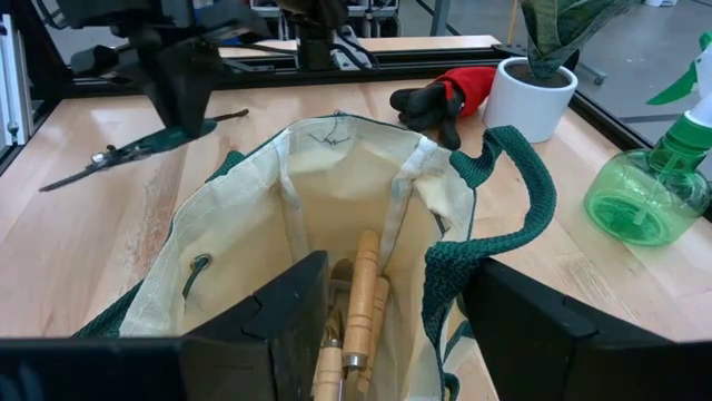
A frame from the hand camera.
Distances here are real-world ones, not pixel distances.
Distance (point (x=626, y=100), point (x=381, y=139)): 2874 mm
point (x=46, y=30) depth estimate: 455 mm
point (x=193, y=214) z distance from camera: 159 mm
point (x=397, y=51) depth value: 618 mm
